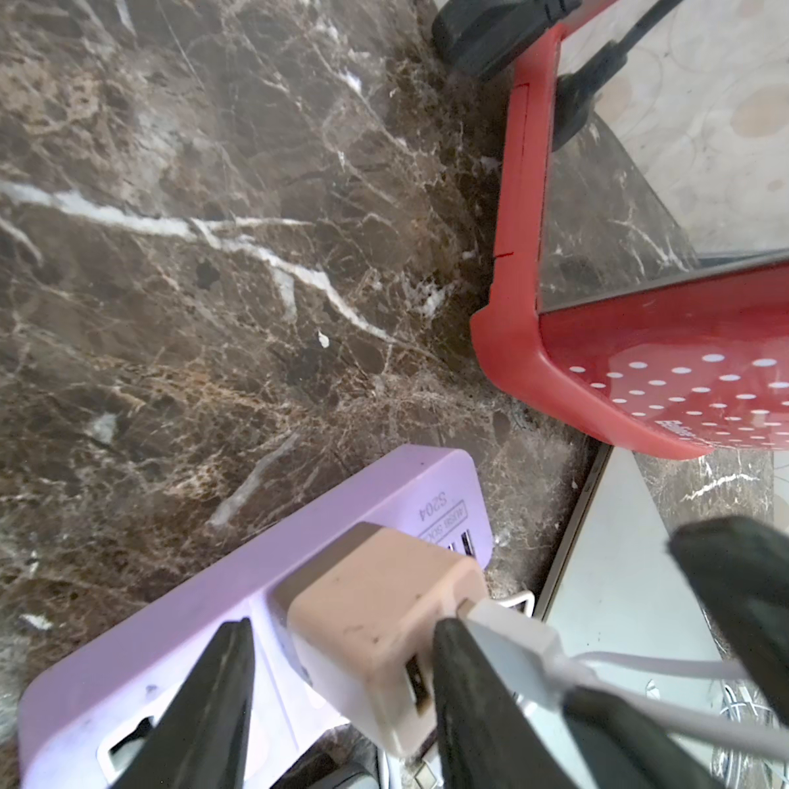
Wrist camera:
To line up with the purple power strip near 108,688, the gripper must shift left.
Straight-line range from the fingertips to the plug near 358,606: 0.9 cm.
